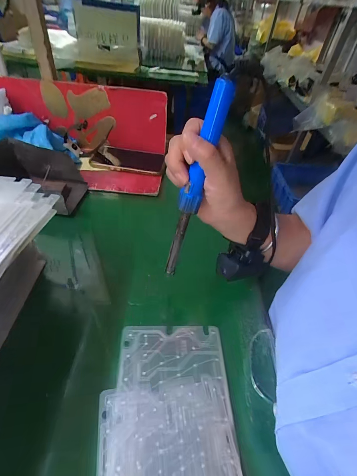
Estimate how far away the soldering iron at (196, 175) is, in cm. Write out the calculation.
Opposite edges: (229, 77), (166, 273)
Physical span across the view ≈ 22.0 cm
Span in pixels = √((229 − 166)² + (273 − 77)²) = 206 px
Focal length ≈ 250 px
Distance from the camera = focal length × physical span / span in pixels = 250 × 22.0 / 206 = 26.7 cm
